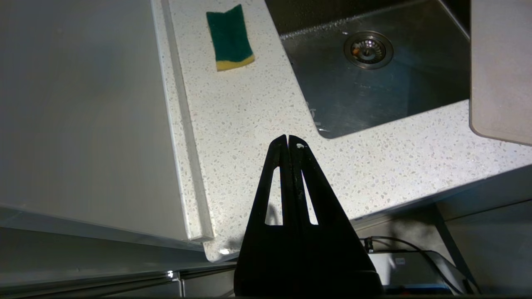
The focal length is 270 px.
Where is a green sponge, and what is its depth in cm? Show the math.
Position in the image: (235, 56)
Endpoints: (213, 42), (246, 34)
Apparent size = √((246 − 213)² + (42 − 34)²) = 34 px
Actual size ≈ 4.9 cm
Distance = focal length × actual size / apparent size = 270 × 4.9 / 34 = 38.9 cm
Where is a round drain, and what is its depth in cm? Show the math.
Position in the image: (368, 49)
Endpoints: (343, 50), (392, 50)
Apparent size = 392 − 343 = 49 px
Actual size ≈ 12.0 cm
Distance = focal length × actual size / apparent size = 270 × 12.0 / 49 = 66.1 cm
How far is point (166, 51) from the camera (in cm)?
35.2
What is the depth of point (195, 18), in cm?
42.7
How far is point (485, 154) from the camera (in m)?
0.314
